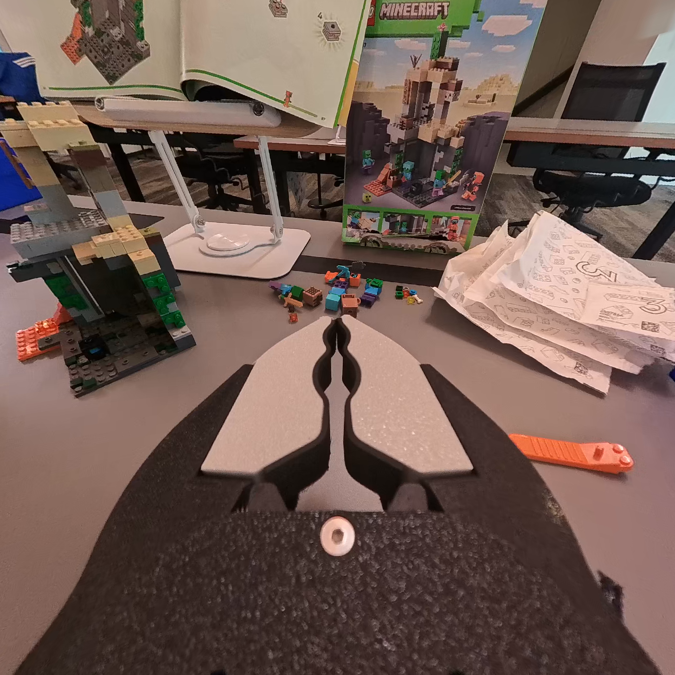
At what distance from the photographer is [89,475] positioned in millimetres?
184

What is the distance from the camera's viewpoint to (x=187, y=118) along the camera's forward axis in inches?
12.06

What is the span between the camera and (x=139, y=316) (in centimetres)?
29.8

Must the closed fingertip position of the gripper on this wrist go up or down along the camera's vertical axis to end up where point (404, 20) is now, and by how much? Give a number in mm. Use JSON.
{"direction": "up", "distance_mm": 322}

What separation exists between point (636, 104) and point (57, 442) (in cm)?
295.3

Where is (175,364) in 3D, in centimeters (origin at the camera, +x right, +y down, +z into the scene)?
(-14.7, 2.4, 25.7)

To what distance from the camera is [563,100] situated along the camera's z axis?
14.397ft

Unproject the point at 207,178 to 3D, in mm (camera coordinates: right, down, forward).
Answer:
(-931, -1140, 2030)

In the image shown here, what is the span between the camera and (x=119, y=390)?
235 mm

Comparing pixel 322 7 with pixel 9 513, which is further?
pixel 322 7

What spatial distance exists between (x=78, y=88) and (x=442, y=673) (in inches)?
20.70

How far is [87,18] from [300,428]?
0.492 meters

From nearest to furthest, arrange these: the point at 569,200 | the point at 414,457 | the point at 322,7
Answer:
the point at 414,457, the point at 322,7, the point at 569,200

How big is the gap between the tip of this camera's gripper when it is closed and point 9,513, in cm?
22.5

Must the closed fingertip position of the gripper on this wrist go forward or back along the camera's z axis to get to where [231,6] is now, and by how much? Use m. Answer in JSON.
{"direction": "forward", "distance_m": 0.103}

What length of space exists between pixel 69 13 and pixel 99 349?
36.6 centimetres

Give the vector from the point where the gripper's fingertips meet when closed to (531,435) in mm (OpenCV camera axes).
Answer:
(142, 80, 64)

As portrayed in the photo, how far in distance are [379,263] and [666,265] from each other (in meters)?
0.427

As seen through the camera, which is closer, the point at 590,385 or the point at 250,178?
the point at 590,385

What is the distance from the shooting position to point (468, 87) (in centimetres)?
31.7

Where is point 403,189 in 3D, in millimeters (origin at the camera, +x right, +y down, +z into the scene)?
(90, -203, 389)

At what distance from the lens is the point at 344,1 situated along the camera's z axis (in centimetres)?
25.4

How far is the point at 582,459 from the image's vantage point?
188 mm

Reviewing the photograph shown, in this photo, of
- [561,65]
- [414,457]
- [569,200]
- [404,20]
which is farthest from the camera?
[561,65]

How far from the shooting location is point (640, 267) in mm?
412

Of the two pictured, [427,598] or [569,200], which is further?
[569,200]
